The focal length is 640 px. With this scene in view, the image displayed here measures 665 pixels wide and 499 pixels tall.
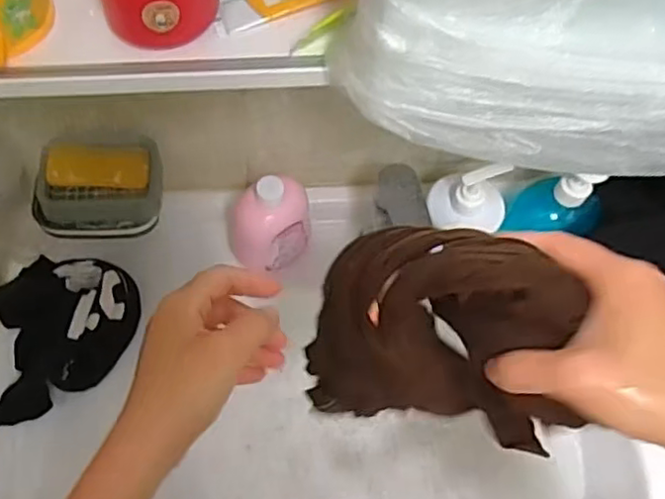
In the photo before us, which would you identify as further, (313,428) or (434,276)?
(313,428)

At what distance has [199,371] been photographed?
342mm

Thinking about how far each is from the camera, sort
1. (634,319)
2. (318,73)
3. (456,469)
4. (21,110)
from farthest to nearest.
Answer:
(456,469)
(21,110)
(318,73)
(634,319)

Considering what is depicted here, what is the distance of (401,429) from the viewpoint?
2.441 feet

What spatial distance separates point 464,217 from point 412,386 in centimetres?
27.1

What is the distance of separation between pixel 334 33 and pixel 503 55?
12.6 centimetres

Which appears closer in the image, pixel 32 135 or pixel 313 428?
pixel 32 135

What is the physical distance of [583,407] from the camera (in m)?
0.34

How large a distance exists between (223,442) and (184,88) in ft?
1.39

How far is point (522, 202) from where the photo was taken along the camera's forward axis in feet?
2.45

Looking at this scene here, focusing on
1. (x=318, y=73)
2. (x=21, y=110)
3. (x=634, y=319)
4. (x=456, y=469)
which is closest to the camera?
(x=634, y=319)

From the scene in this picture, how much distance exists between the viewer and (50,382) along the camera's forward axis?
24.67 inches

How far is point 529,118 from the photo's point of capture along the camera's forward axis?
0.44 m

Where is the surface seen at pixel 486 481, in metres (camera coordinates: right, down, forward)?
(0.167, 0.257, 0.722)

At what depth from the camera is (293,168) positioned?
74.8 centimetres

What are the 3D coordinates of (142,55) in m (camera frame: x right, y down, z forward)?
(-0.139, -0.140, 0.461)

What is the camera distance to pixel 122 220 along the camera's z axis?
2.113 ft

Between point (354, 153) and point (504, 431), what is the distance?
0.40 m

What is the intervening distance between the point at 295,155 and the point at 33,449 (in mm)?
428

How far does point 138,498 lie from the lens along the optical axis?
0.32 m

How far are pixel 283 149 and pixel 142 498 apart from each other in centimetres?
47.6

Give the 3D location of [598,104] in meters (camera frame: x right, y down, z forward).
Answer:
(0.163, -0.089, 0.429)
